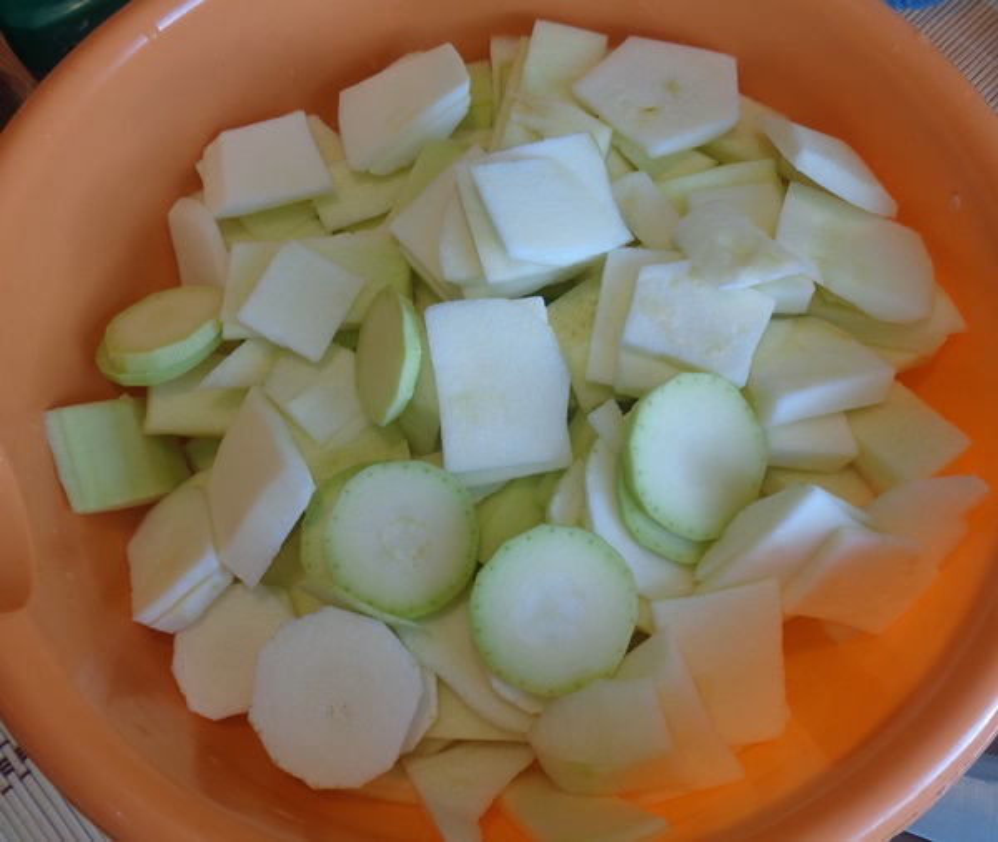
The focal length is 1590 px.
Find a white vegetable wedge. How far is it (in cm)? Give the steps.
Location: (256, 488)
Endpoints: (248, 586), (261, 391)
Apparent size = √((261 - 248)² + (586 - 391)²) = 195 px
Real size ≈ 6.0 cm
Distance = focal length × real size / apparent size = 1590 × 6.0 / 195 = 48.9 cm
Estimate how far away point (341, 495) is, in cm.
48.5
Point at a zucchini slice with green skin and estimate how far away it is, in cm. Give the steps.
Location: (554, 609)
Endpoints: (501, 678), (606, 543)
Apparent size = √((606 - 501)² + (678 - 543)²) = 171 px
Real size ≈ 5.1 cm
Distance = focal length × real size / apparent size = 1590 × 5.1 / 171 = 47.4 cm
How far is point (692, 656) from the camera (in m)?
0.471
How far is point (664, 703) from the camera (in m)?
0.461
